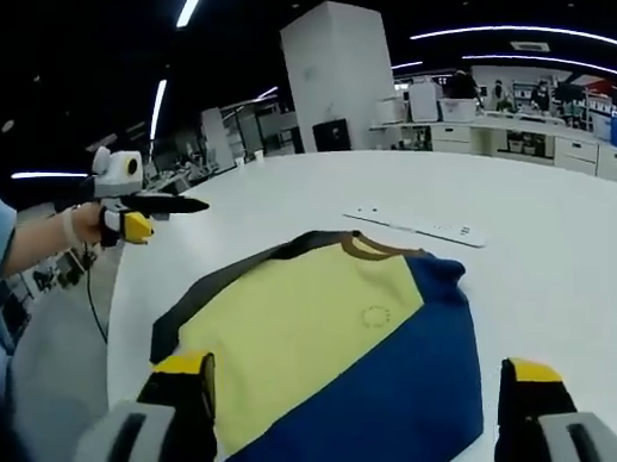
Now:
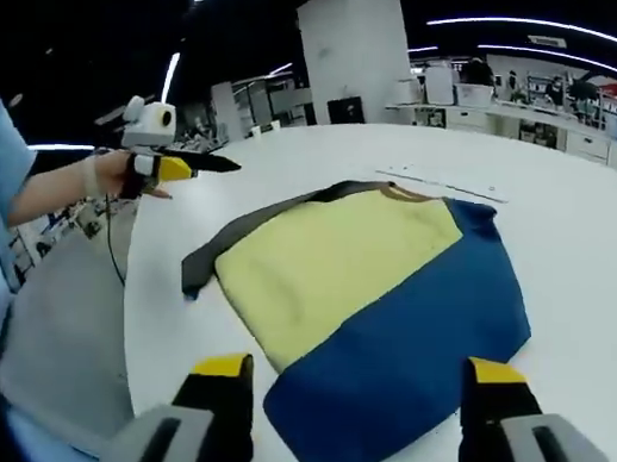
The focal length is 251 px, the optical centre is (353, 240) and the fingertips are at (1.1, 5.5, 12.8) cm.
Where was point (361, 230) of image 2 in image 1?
[316, 298]
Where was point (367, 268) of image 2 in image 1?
[315, 348]
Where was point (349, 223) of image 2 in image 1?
[305, 288]
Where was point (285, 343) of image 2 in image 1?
[231, 428]
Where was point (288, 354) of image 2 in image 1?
[233, 441]
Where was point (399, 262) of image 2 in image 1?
[350, 340]
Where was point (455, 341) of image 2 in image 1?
[405, 438]
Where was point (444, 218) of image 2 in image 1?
[405, 281]
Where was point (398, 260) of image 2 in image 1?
[349, 337]
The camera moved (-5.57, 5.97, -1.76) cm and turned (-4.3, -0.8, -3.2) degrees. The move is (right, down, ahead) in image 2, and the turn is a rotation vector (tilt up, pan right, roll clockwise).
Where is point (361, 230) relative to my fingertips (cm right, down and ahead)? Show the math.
Same point in image 1: (316, 298)
Lens distortion: small
Without the rotation = (316, 298) rotated by (4.3, 0.8, 3.2) degrees = (317, 276)
Disparity in y = 276 − 230 = 46 px
Pixels from centre = 276 − 240 = 36 px
Depth = (focal length × move down − pixels from centre × move ahead) ÷ disparity = (251 × 5.97 − 36 × (-1.76)) ÷ 46 = (1498.47 − (-63.36)) ÷ 46 = 1561.83 ÷ 46 = 34.0 cm
Right of the camera = (x − centre x) × depth ÷ focal length = (361 − 353) × 34.0 ÷ 251 = 1.1 cm
Down from the camera = (y − centre y) × depth ÷ focal length = (230 − 240) × 34.0 ÷ 251 = -1.4 cm
Offset = (right, down, depth) − fingertips = (1.1, -1.4, 34.0) − (1.1, 5.5, 12.8) = (0.0, -6.9, 21.2) cm
Between the fingers? no
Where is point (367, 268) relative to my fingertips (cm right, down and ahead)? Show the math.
Same point in image 1: (315, 348)
Lens distortion: too large to triangulate
Depth by eye ≈ 26.4 cm
Right of the camera = (x − centre x) × depth ÷ focal length = (367 − 353) × 26.4 ÷ 251 = 1.5 cm
Down from the camera = (y − centre y) × depth ÷ focal length = (268 − 240) × 26.4 ÷ 251 = 2.9 cm
Offset = (right, down, depth) − fingertips = (1.5, 2.9, 26.4) − (1.1, 5.5, 12.8) = (0.4, -2.6, 13.6) cm
Between the fingers? no
